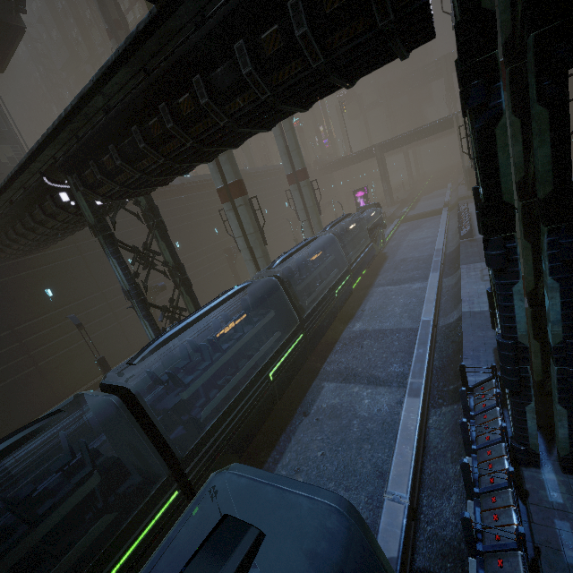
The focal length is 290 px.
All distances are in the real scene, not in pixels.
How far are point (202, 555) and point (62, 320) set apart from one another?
2405cm

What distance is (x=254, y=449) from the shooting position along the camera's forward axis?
1196cm

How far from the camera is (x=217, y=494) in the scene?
10.5 meters

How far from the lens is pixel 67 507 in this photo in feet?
20.5

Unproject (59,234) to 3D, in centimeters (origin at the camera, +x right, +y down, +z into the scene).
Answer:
(-1206, -278, 1522)

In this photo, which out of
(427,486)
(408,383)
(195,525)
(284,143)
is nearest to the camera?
(427,486)

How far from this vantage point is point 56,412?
7133mm

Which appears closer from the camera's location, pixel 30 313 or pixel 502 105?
pixel 502 105

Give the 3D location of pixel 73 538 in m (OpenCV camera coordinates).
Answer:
(-5.54, 6.56, 7.46)

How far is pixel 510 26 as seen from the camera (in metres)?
6.07

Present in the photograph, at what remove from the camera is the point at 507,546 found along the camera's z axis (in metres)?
5.41

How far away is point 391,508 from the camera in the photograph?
762 cm

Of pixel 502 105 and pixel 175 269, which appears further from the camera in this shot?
pixel 175 269

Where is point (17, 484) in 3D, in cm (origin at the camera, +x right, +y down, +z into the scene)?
(-897, 661, 955)

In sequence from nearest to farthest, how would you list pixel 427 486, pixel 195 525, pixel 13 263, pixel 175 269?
1. pixel 427 486
2. pixel 195 525
3. pixel 175 269
4. pixel 13 263

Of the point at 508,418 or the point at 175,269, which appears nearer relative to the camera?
the point at 508,418

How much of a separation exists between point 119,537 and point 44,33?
95.6 m

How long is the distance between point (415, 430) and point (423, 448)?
0.62 m

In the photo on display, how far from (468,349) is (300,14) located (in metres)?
12.3

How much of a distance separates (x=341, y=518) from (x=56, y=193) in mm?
15086

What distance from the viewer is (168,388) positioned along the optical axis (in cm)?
1018

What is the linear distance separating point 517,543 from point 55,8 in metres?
95.4

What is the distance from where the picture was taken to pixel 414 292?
20812 mm
